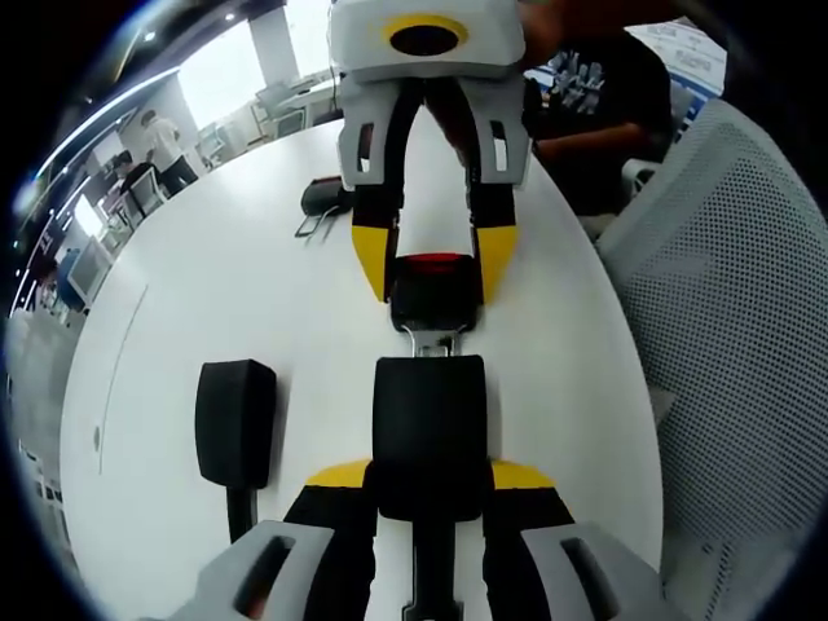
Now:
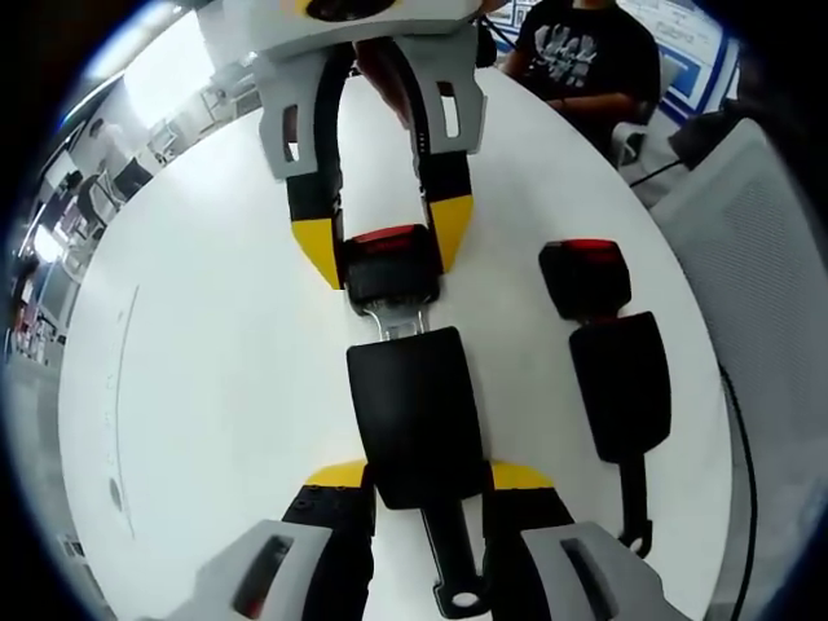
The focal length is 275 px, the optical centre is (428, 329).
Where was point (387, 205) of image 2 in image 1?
[305, 245]
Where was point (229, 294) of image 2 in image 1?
[193, 304]
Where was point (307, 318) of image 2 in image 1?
[225, 331]
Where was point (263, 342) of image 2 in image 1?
[199, 343]
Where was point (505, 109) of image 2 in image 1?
hidden
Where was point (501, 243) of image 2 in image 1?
hidden
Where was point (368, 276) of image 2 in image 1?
moved
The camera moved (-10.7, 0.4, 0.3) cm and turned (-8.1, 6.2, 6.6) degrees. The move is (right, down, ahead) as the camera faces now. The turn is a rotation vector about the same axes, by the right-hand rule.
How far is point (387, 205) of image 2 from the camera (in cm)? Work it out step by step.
Same point in image 1: (305, 245)
Lens distortion: too large to triangulate
Depth ≈ 18.5 cm
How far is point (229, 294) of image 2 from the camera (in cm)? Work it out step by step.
Same point in image 1: (193, 304)
Lens distortion: too large to triangulate
Depth ≈ 16.6 cm
